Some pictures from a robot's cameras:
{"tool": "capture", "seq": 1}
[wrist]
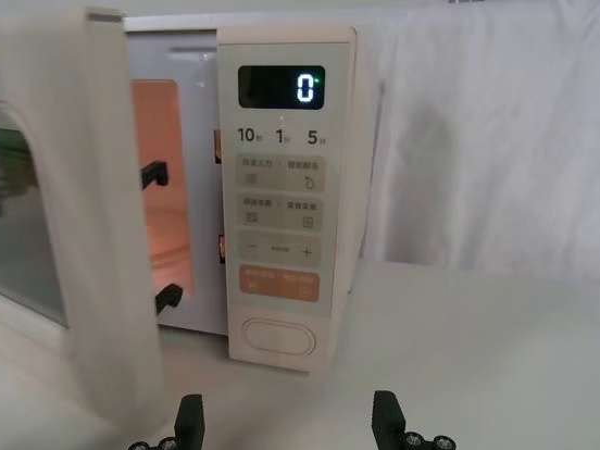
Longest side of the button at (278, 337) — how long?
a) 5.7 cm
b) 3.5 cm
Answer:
a
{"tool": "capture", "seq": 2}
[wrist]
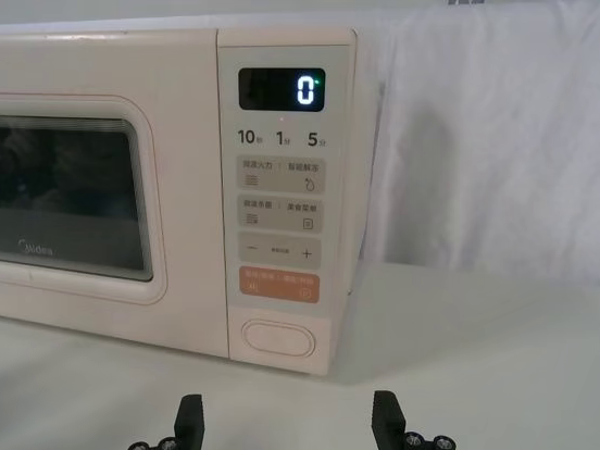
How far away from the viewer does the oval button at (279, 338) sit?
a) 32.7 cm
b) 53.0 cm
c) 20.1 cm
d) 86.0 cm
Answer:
a
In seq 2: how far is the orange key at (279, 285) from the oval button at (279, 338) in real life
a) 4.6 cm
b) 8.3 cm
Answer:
a
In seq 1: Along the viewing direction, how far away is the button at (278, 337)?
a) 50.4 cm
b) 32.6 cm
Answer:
b
